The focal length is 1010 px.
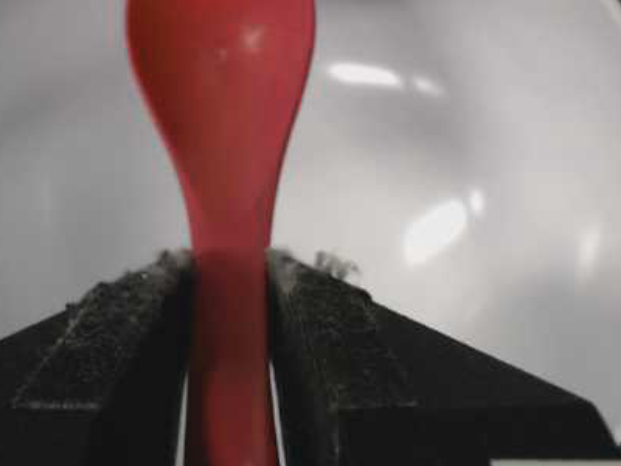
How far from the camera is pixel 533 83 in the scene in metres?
0.23

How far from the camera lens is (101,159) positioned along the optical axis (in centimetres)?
23.6

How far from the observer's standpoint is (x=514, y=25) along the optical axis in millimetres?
225

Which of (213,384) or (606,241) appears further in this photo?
(606,241)

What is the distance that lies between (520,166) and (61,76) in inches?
4.21

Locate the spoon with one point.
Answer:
(222, 83)

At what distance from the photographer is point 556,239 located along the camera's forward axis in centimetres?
23.0

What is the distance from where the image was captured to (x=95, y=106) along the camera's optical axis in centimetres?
23.1

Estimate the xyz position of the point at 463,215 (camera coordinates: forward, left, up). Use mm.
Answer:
(247, -37, 4)

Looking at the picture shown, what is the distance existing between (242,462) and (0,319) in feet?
0.27

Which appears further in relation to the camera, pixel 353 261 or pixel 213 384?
pixel 353 261

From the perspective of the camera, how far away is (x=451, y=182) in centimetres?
24.8

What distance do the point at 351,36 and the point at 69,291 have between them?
9.1 centimetres

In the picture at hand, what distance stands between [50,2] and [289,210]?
7.9 centimetres

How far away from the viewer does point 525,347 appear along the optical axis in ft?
0.75

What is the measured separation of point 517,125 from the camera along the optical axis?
235 mm

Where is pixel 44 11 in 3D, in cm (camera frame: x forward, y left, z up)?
(21.3, 5.7, 4.7)
